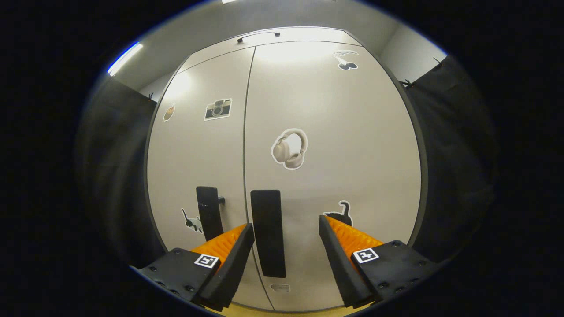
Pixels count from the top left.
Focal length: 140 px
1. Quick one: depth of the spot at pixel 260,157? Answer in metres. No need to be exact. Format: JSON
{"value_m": 0.18}
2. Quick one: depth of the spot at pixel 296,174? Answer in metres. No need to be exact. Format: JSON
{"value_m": 0.17}
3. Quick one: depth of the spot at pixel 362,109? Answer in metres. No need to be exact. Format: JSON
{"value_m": 0.17}
